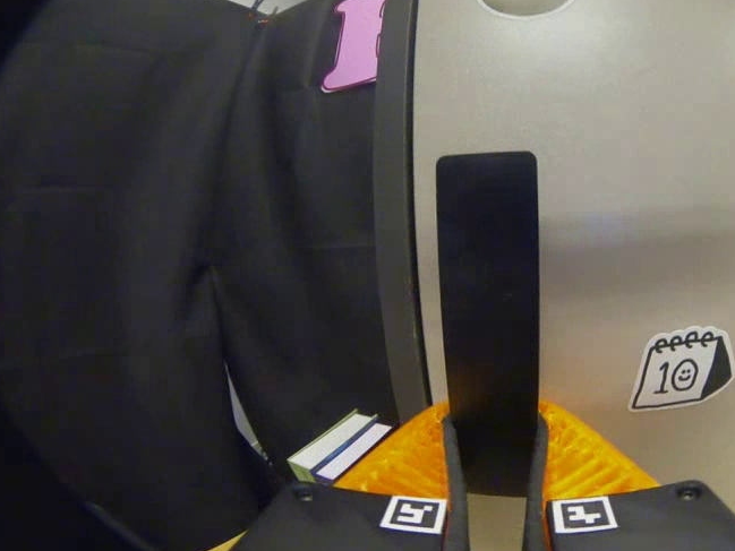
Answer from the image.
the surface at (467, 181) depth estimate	9 cm
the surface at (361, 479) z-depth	9 cm
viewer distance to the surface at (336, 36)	71 cm
